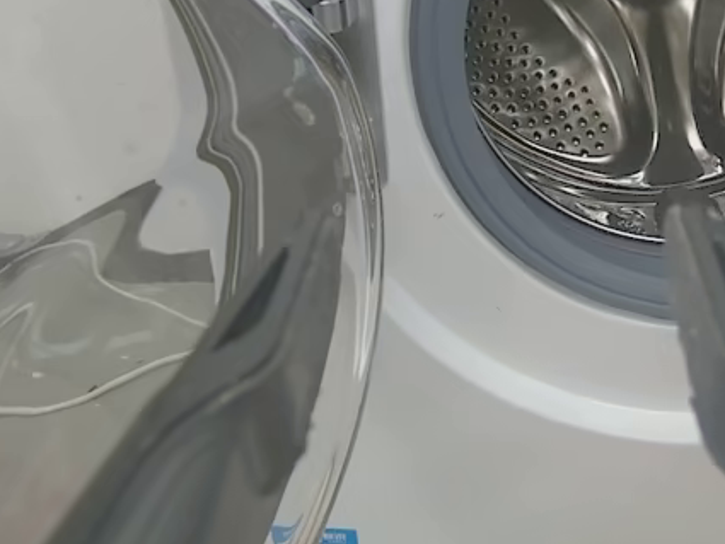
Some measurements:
Looking through the camera, the point at (672, 149) is about 82.5 cm away.
Of the point at (683, 538) and the point at (418, 106), nearest the camera position is the point at (418, 106).
Looking at the point at (480, 156) and the point at (580, 121), the camera sits closer to the point at (480, 156).
